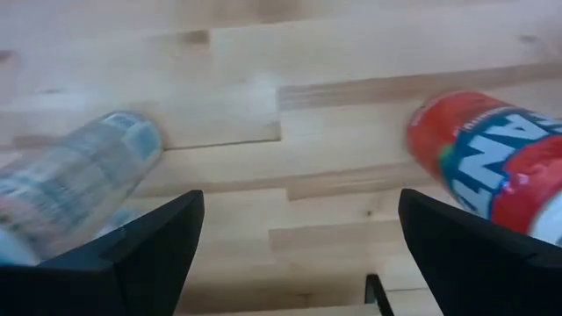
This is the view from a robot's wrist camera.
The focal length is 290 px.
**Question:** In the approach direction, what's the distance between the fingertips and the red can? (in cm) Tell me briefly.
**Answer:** 4.4 cm or so.

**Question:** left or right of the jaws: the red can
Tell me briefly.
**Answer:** Hmm, right.

